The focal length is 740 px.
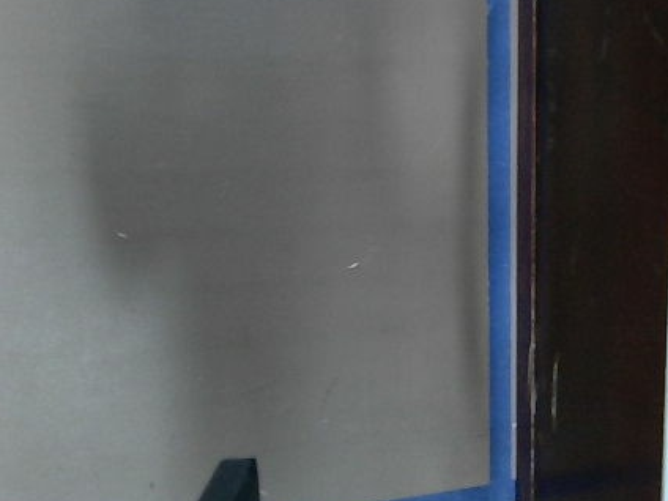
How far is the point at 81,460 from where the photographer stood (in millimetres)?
267

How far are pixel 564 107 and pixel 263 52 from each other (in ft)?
0.350

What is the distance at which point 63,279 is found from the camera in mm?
258

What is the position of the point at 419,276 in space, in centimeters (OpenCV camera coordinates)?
(3.3, 1.0, 28.2)

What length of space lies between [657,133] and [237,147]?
140mm

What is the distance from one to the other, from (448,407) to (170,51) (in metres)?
0.168

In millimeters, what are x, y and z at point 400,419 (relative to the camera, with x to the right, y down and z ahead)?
(26, 66, 288)

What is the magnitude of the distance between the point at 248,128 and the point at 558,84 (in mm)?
110

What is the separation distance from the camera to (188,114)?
0.259 m

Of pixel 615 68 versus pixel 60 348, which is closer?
pixel 615 68

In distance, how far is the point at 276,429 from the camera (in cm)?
27.9

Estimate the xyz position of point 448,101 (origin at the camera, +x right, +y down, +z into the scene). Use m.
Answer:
(0.043, -0.056, 0.276)

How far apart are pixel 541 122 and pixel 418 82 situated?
0.048 m

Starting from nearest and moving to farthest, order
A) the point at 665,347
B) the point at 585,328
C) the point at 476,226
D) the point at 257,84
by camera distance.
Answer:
the point at 665,347 → the point at 585,328 → the point at 257,84 → the point at 476,226

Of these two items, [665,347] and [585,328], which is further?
[585,328]

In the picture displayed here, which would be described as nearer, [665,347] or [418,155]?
[665,347]

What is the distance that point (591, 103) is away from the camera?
0.232 m

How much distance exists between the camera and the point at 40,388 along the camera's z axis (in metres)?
0.261

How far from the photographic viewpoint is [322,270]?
275mm

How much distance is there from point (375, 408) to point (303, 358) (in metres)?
0.035

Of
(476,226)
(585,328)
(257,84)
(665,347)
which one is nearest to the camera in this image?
(665,347)

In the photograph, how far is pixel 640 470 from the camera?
21.7cm

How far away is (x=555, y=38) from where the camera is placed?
253mm
